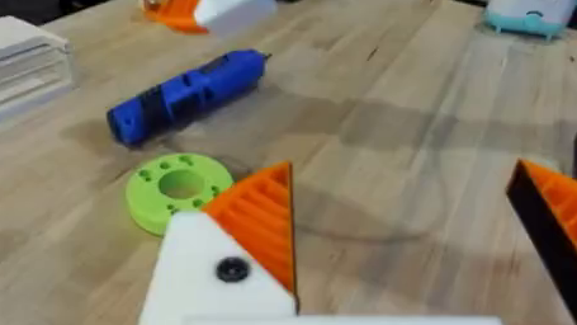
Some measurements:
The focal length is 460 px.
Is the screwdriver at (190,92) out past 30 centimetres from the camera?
Yes

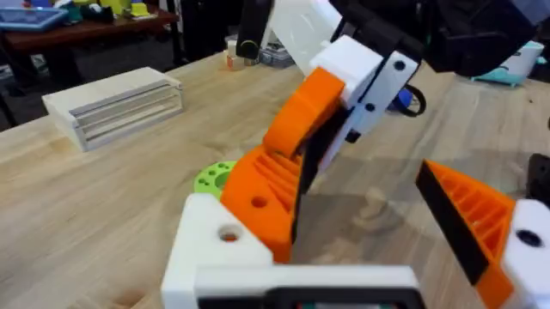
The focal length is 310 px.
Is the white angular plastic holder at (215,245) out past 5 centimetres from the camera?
Yes

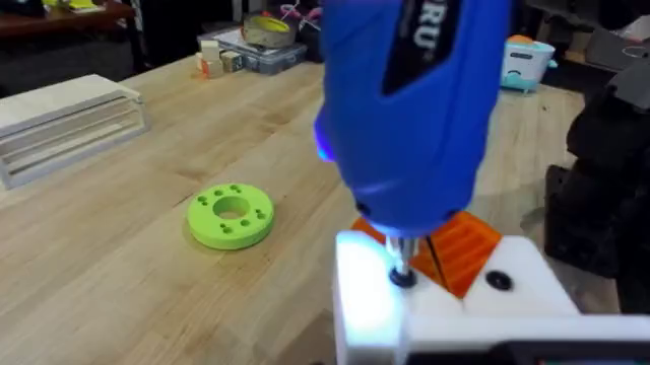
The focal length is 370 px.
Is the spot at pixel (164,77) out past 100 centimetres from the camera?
No

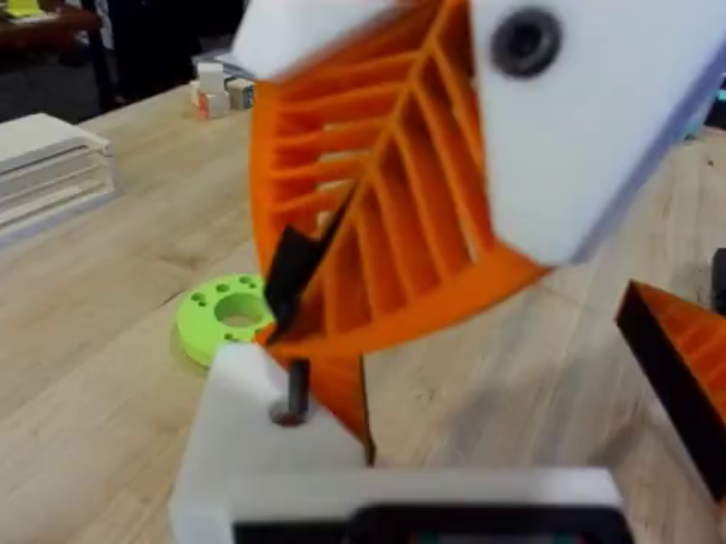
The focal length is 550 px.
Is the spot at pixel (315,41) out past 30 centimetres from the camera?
No

